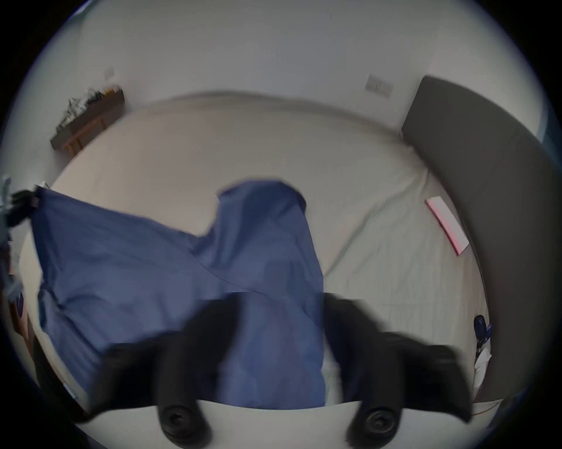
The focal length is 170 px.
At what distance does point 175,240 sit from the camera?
0.787ft

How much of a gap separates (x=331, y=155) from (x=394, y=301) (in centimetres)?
39.7

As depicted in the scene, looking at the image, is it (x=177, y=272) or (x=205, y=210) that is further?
(x=205, y=210)

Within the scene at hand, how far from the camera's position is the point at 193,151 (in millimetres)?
393

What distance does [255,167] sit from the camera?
0.368m

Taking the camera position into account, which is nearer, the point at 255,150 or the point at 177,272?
the point at 177,272

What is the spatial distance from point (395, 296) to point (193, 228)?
14.45 inches

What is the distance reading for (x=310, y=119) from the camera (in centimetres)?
60.0

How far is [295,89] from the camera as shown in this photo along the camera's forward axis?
0.794 metres

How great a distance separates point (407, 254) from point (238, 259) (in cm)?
32.4

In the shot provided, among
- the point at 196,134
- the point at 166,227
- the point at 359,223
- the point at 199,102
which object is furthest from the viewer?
the point at 199,102

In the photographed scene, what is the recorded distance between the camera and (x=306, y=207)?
0.312 meters

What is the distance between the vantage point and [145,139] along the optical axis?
0.442 m

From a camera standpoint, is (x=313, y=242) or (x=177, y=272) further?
(x=313, y=242)

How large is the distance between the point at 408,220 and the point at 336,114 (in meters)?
0.688

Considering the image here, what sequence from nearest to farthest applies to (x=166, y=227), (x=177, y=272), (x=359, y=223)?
(x=177, y=272) < (x=166, y=227) < (x=359, y=223)

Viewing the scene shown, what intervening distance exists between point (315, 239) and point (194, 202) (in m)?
0.236

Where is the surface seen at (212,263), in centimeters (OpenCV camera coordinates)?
(-9.9, 5.6, 22.4)

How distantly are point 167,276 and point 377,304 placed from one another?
1.084 feet

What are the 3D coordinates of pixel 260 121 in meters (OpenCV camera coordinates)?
(-0.078, -0.381, 0.534)

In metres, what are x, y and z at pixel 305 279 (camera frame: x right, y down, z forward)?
(0.035, 0.078, 0.225)

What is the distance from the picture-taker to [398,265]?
25.8 cm

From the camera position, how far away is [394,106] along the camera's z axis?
28.70 inches
